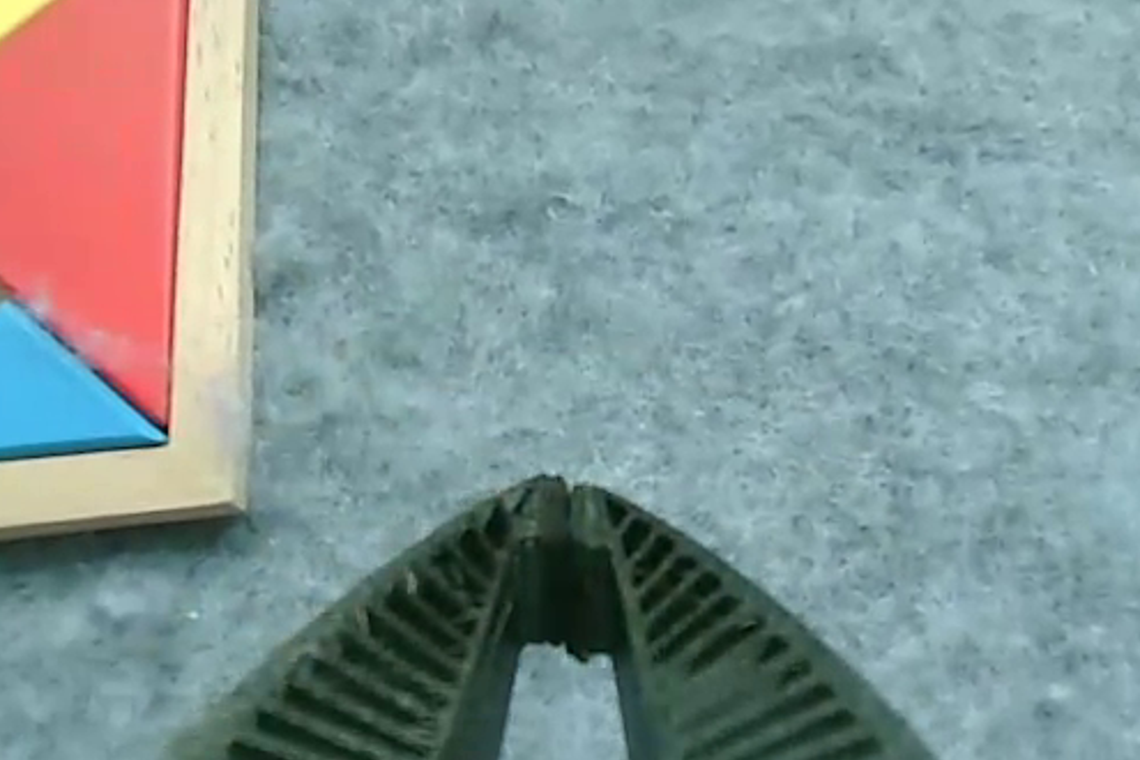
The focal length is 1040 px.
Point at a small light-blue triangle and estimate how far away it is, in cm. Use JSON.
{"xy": [8, 394], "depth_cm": 15.0}
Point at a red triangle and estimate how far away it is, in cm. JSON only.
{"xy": [40, 157], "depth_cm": 16.4}
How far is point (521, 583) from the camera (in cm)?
11.0
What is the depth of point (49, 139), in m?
0.166
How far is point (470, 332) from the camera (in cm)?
16.8
